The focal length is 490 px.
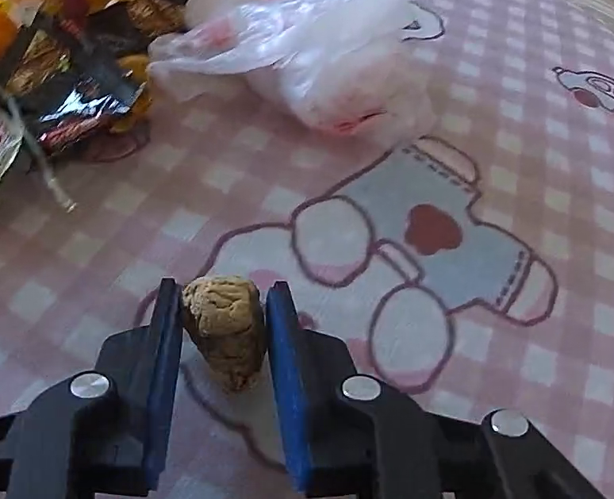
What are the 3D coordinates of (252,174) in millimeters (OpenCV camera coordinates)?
(-19, -26, 170)

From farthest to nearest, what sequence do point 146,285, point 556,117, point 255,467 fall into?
point 556,117, point 146,285, point 255,467

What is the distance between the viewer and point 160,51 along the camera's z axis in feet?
0.54

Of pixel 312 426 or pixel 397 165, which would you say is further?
pixel 397 165

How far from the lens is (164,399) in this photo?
81 millimetres

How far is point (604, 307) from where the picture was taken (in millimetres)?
147

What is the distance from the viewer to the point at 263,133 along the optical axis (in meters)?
0.18

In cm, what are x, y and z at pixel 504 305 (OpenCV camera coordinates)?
(6.3, 1.9, 14.6)

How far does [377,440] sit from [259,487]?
0.173 feet

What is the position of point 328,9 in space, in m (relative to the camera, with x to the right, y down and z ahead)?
(0.009, -0.078, 0.148)

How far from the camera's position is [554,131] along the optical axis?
7.94 inches

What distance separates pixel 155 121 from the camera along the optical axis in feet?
0.60

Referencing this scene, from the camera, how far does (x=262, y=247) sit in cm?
15.2

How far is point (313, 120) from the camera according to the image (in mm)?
163

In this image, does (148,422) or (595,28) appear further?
(595,28)

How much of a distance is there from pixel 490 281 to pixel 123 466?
124 mm

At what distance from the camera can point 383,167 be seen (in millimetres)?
178

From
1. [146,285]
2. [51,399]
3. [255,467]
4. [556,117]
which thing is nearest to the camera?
[51,399]

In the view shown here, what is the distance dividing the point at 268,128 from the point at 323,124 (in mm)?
29

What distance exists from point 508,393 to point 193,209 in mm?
114

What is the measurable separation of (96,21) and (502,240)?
21.2 cm

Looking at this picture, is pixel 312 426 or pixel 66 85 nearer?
pixel 312 426

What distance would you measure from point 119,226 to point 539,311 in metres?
0.14
